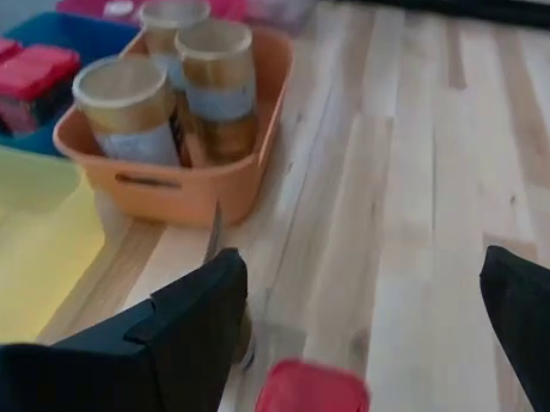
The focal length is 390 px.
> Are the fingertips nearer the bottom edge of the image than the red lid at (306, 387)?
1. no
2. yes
1
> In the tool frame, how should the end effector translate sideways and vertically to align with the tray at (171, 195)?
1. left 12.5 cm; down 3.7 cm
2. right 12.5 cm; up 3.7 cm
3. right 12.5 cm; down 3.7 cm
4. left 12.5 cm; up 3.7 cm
1
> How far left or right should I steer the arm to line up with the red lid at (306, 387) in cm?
Left 2.0 cm
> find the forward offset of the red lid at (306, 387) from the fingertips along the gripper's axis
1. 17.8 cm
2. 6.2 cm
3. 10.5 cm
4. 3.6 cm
4
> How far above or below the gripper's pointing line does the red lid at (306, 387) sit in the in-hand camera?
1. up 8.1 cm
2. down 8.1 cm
2
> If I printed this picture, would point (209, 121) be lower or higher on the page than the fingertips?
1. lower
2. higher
2
